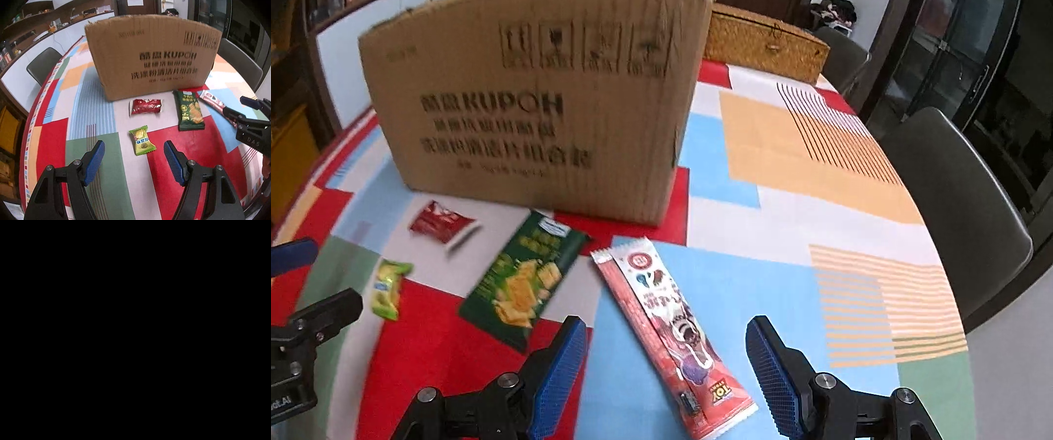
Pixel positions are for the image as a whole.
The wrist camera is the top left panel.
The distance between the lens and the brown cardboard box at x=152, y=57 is 13.6 cm.
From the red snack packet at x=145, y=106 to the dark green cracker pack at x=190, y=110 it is 8.4 cm.
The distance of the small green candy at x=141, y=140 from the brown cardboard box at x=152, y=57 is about 12.5 cm.
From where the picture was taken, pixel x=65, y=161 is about 14.6 cm away.
